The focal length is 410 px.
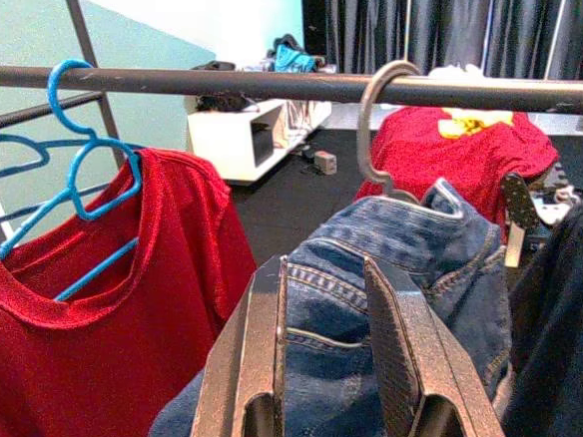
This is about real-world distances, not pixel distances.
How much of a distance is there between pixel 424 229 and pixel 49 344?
11.83 inches

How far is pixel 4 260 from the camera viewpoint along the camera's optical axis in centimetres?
31.4

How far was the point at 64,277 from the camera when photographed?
34.5 centimetres

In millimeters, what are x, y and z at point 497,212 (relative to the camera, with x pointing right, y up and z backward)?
(583, 18, -1153)

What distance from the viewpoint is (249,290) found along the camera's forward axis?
0.290 feet

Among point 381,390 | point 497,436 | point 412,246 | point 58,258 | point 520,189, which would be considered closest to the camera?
point 497,436

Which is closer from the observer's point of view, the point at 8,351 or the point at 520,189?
the point at 8,351

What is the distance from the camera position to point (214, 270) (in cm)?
44.7

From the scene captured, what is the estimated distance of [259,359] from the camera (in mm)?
72

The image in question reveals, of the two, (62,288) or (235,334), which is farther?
(62,288)

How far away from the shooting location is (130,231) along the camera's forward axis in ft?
1.267

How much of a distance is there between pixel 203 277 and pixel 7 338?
187 millimetres

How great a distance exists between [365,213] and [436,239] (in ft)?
0.139

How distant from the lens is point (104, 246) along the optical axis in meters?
0.368

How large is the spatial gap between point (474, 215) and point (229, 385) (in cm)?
22.4

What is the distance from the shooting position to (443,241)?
23.2cm

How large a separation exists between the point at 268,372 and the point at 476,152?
1311 mm

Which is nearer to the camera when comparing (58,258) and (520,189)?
(58,258)

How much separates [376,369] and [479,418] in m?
0.031

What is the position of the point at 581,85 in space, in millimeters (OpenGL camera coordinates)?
(146, 67, -205)

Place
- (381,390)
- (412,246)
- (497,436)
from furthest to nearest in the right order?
1. (412,246)
2. (381,390)
3. (497,436)

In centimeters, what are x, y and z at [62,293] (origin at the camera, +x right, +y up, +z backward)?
(-19.0, -6.3, -34.0)

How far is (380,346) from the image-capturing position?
9.1 cm
